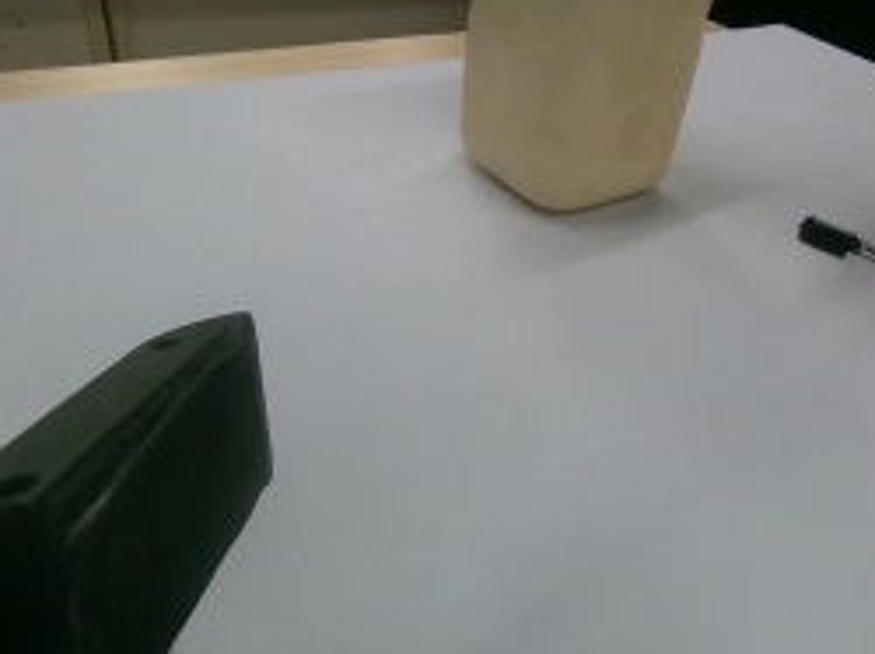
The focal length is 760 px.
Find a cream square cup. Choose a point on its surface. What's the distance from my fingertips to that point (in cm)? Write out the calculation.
Where the fingertips would meet: pixel (611, 341), depth ≈ 11.4 cm
Cream square cup: pixel (589, 5), depth ≈ 28.1 cm
Ahead = object depth − fingertip depth = 28.1 − 11.4 = 16.7 cm
Right of the fingertips ≈ 0.6 cm
Down from the fingertips ≈ -11.3 cm
Straight-line distance = √(ahead² + right² + down²) = √(16.7² + 0.6² + (-11.3)²) = 20.2 cm
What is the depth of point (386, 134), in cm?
38.2
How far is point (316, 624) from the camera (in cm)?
17.2
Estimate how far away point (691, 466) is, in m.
0.230
